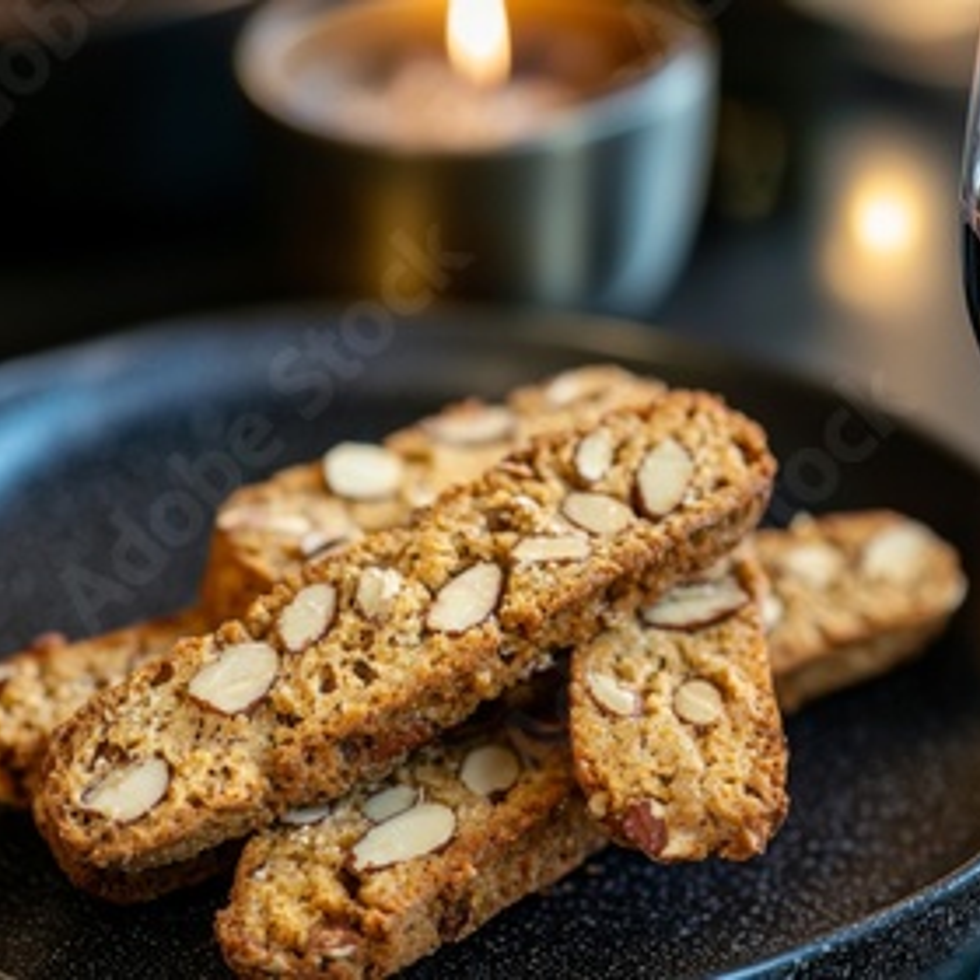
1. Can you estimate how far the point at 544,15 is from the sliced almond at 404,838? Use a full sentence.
Measured in 3D, the distance from the sliced almond at 404,838 to the point at 544,15 is 0.261 m.
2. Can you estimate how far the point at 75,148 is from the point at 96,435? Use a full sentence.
Measured in 3D, the distance from the point at 96,435 to the point at 75,148 is 0.105 m.
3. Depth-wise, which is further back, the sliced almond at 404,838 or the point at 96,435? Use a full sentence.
Depth comparison of the sliced almond at 404,838 and the point at 96,435: the farther is the point at 96,435.
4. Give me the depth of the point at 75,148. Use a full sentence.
Looking through the camera, the point at 75,148 is about 0.790 m away.
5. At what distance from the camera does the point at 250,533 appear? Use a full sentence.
The range from the camera to the point at 250,533 is 0.636 m.
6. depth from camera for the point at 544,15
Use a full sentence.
Along the camera's viewing axis, the point at 544,15 is 0.806 m out.
